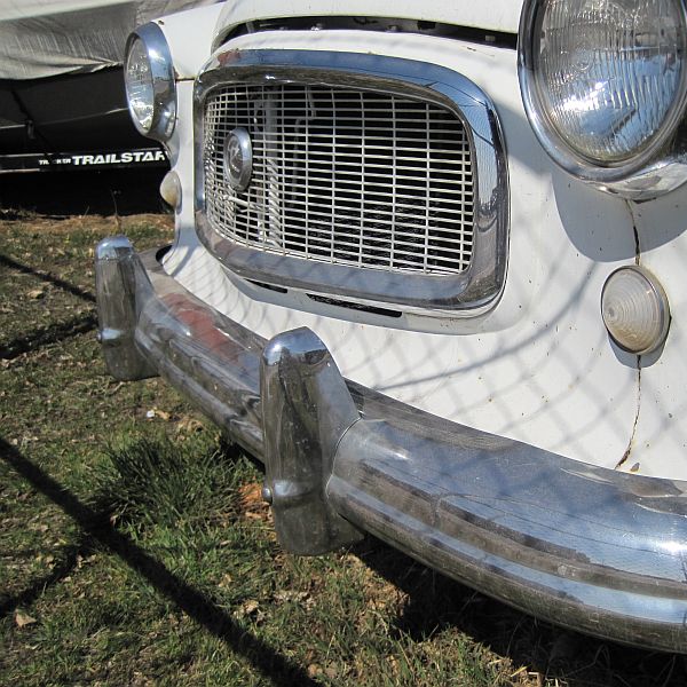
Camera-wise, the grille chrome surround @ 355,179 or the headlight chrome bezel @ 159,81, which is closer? Depth-wise, of the grille chrome surround @ 355,179 and the headlight chrome bezel @ 159,81, the nearer is the grille chrome surround.
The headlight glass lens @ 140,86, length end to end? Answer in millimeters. Along its longest axis, the headlight glass lens @ 140,86 measures 160mm.
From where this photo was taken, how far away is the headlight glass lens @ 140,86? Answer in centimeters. The camera is separated from the headlight glass lens @ 140,86 by 241.3cm.
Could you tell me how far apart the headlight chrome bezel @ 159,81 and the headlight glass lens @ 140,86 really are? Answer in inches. Going straight from the headlight chrome bezel @ 159,81 to the headlight glass lens @ 140,86 covers 2.4in.
